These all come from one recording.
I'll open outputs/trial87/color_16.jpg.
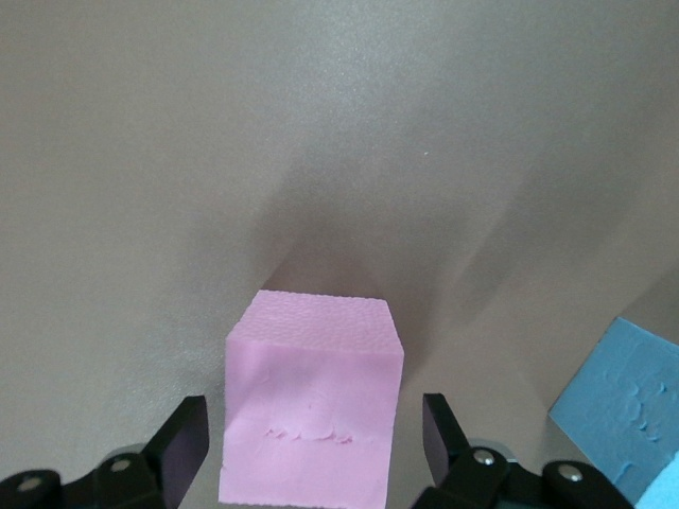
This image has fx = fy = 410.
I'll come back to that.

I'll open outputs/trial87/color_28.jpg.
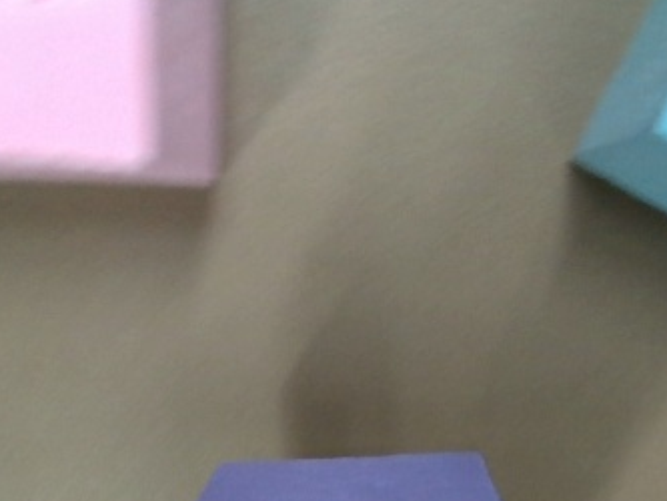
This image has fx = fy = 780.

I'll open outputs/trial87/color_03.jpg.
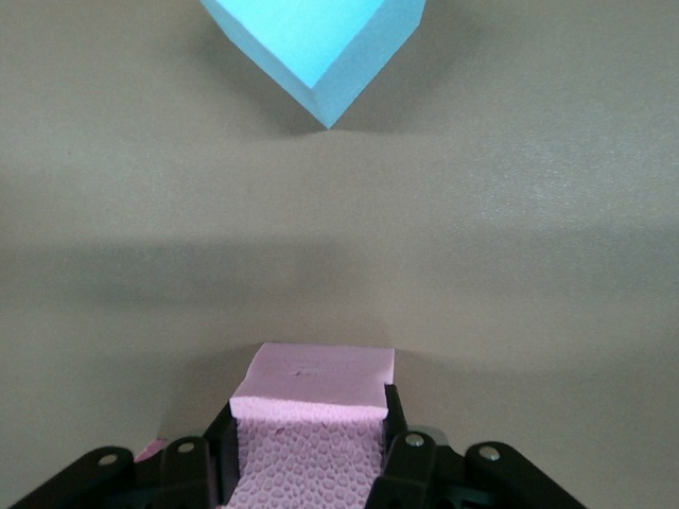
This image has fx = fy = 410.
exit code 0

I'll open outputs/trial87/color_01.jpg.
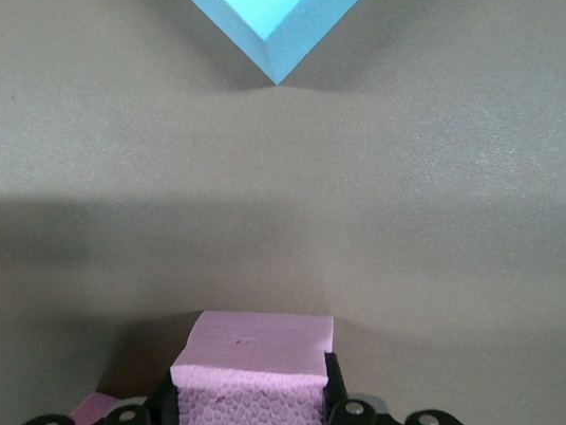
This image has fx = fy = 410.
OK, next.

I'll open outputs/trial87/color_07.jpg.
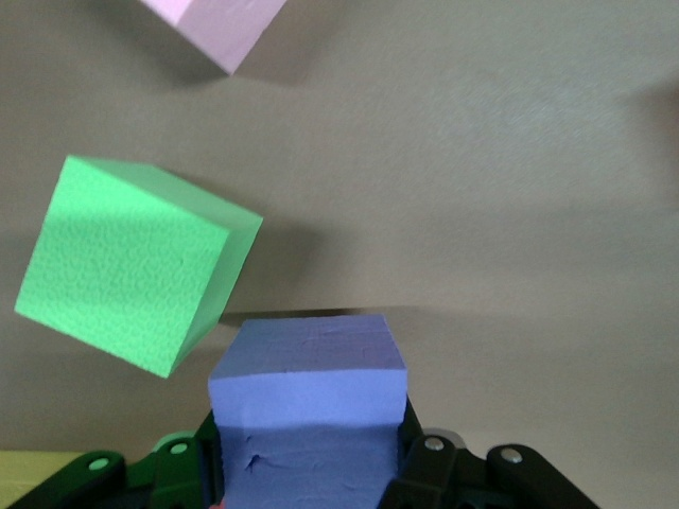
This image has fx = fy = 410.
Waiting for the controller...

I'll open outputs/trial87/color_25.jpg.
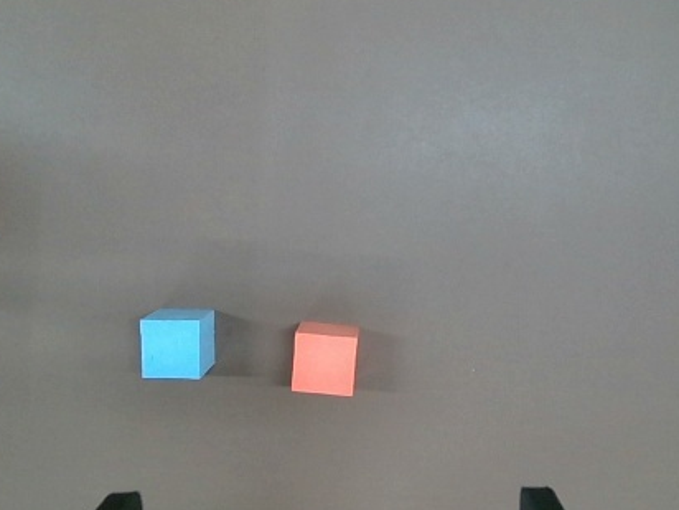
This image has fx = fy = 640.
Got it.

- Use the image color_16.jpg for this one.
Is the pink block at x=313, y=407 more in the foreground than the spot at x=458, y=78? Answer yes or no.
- yes
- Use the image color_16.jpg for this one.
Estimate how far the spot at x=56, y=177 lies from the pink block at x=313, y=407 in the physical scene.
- Close to 15.4cm.
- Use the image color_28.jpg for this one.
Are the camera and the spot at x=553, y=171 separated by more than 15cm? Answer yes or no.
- yes
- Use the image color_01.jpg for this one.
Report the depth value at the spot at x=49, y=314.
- Somewhere near 19.4cm.
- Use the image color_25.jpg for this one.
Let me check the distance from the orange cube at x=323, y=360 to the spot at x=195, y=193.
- The distance is about 22.2cm.
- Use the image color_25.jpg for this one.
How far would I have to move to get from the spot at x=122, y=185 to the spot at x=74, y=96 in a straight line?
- ~10.3cm
